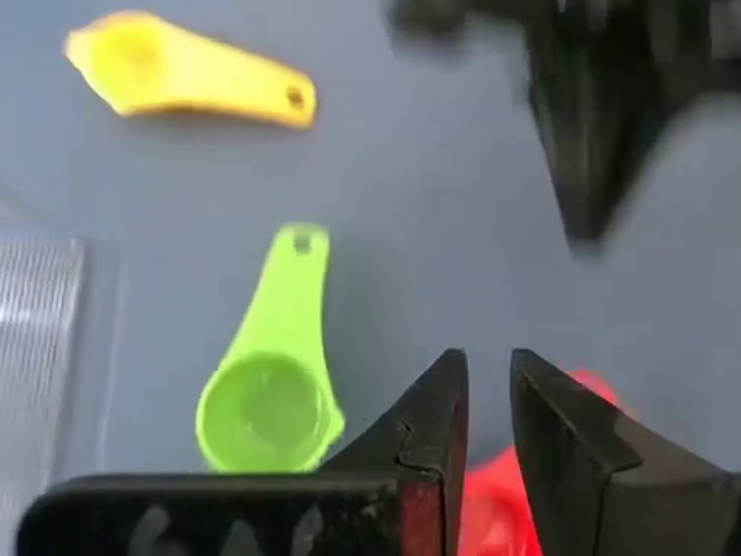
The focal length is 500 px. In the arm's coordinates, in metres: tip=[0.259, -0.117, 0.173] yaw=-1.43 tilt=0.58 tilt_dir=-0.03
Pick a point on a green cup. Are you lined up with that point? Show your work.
Green cup: at (270, 419)
Going straight down, the gripper lands at: (432, 384)
Gap right in the image ~ -0.082 m
Gap up in the image ~ -0.018 m
Image right, in the arm's axes = (cos(yaw), sin(yaw)) = (cos(-1.43), sin(-1.43)) = (0.140, -0.990)
Image up, in the arm's axes = (-sin(yaw), cos(yaw)) = (0.990, 0.140)
Move = gap right * image right + gap up * image up = -0.082 * (0.140, -0.990) + (-0.018) * (0.990, 0.140) = (-0.029, 0.079) m
Goal = tip + move = (0.259, -0.117) + (-0.029, 0.079) = (0.230, -0.038) m
Distance to move = sqrt((-0.029)**2 + 0.079**2) = 0.084 m
Lined up (within 0.02 m)? 0.084 >= 0.02, so no
